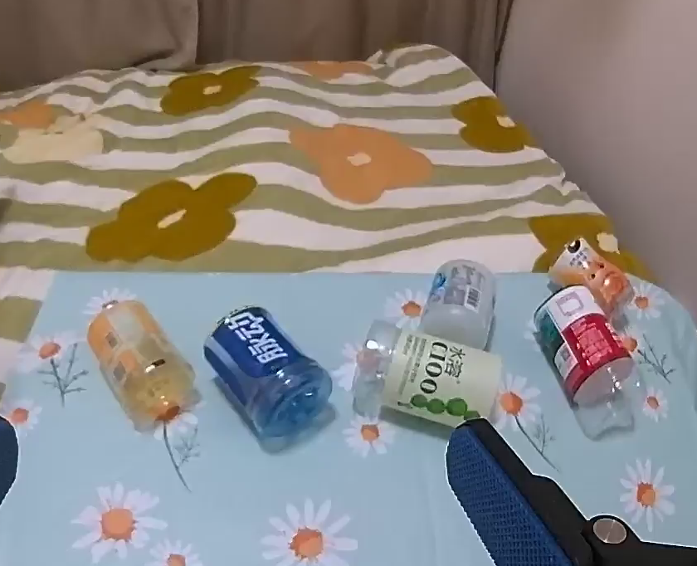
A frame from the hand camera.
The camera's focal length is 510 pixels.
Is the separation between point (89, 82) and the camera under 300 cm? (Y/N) Y.
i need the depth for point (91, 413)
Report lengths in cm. 36.6 cm.
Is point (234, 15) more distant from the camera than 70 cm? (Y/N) Y.
